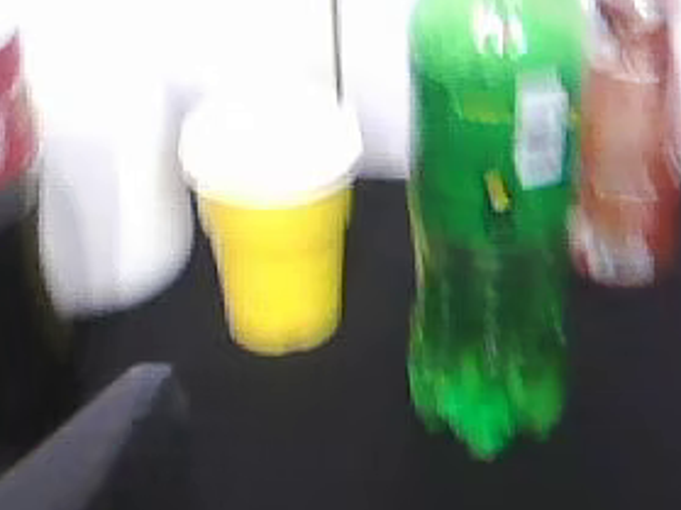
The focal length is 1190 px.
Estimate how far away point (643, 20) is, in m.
0.480
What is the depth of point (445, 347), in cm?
40.9
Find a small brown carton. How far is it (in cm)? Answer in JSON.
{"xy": [626, 167], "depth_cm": 48.5}
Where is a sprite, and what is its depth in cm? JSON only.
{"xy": [491, 152], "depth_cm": 37.1}
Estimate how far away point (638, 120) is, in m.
0.485
